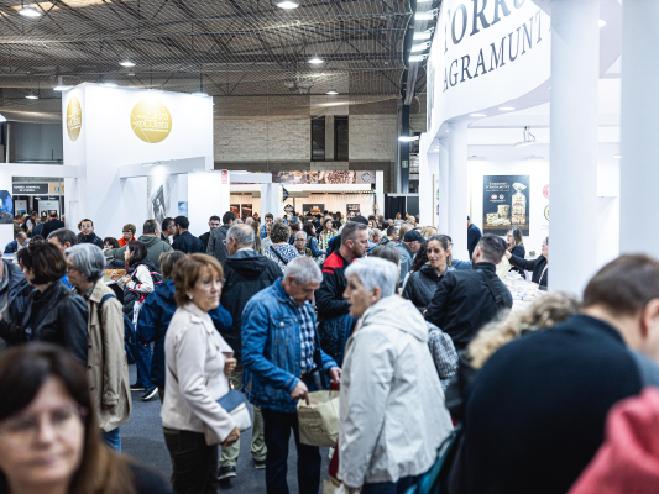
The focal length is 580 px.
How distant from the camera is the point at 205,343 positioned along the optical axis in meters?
2.62

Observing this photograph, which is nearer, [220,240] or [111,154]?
[220,240]

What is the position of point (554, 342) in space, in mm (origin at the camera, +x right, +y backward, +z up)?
(524, -1358, -223)

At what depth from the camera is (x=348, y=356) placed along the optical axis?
239cm

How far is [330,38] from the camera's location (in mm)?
15094

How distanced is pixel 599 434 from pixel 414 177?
25.7 meters

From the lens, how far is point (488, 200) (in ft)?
40.2

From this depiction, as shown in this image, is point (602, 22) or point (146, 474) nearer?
point (146, 474)

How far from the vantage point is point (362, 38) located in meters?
15.1

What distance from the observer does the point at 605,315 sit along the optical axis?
138 cm

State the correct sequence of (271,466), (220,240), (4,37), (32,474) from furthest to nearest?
(4,37) → (220,240) → (271,466) → (32,474)

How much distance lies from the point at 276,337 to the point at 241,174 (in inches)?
481

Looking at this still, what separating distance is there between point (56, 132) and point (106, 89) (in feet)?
51.2

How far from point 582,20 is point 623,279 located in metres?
2.56

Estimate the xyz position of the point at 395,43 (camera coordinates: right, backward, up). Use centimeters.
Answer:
(172, -1534, 535)

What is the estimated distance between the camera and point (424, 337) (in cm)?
241

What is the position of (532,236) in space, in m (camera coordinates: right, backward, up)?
(4.21, -12.10, 0.22)

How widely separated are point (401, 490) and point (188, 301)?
1279 millimetres

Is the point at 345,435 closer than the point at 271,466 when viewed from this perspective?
Yes

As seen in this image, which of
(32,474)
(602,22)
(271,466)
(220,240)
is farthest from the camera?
(220,240)

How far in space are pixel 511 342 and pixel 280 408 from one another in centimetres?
180

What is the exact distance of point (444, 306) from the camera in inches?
145

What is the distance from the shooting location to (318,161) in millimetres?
27049
